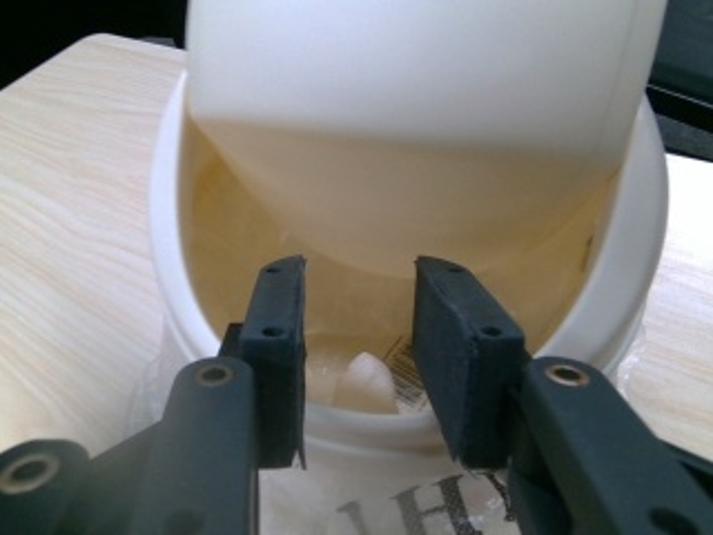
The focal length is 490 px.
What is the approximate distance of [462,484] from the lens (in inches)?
4.73

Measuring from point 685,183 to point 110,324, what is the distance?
37.5cm

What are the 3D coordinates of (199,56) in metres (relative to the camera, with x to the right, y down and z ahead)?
(-0.033, -0.045, 0.100)

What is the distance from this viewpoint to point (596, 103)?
89 mm

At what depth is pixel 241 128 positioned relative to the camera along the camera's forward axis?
0.10m

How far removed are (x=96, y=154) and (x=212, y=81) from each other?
1.170 feet

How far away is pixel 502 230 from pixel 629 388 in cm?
18.2

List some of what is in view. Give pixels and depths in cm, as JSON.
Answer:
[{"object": "cream cup", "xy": [426, 123], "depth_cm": 9.3}]

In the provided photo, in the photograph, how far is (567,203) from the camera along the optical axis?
10.7 centimetres

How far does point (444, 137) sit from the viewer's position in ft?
0.31

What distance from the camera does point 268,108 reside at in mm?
99

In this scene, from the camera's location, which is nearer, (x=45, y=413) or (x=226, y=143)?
(x=226, y=143)

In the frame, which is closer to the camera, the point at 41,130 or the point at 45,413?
the point at 45,413

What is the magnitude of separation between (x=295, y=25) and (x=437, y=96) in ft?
0.10

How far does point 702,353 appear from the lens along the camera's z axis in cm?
25.3

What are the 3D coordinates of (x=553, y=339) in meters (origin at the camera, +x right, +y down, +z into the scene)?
(0.039, 0.015, 0.101)

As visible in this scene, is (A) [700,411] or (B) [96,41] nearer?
(A) [700,411]

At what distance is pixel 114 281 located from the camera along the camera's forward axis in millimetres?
307
